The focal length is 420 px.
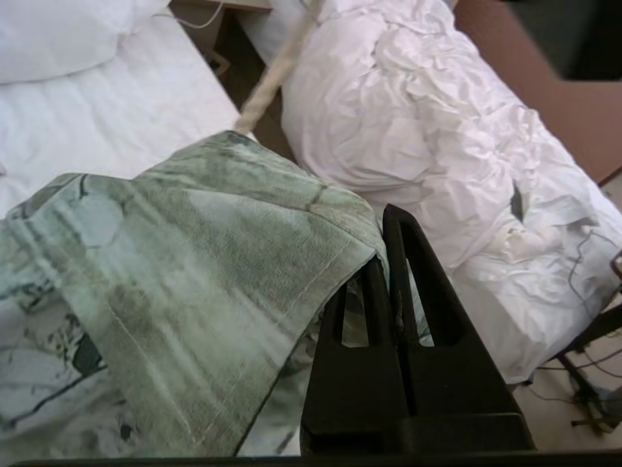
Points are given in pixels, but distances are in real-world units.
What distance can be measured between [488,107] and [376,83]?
421 millimetres

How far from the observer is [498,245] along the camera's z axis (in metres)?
1.13

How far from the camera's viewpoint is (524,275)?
1128 millimetres

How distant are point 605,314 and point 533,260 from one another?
1.351 feet

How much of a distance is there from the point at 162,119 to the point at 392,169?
647 millimetres

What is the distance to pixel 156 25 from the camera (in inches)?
43.78

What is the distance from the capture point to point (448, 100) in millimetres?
1251

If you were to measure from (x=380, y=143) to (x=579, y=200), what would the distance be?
0.72m

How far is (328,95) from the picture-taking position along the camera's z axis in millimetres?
1305

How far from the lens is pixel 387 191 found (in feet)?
4.25

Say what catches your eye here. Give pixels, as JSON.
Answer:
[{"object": "shirt", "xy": [184, 273]}]

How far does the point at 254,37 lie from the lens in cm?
163.7

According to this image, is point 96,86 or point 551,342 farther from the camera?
point 551,342

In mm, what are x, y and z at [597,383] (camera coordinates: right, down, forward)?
(1322, 689, 1818)

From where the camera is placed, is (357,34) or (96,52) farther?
(357,34)

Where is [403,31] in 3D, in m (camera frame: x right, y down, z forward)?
(0.314, -0.678, 1.394)

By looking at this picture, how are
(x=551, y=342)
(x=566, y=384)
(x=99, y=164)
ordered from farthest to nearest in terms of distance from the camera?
(x=566, y=384) > (x=551, y=342) > (x=99, y=164)

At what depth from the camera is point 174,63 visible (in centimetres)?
105.9
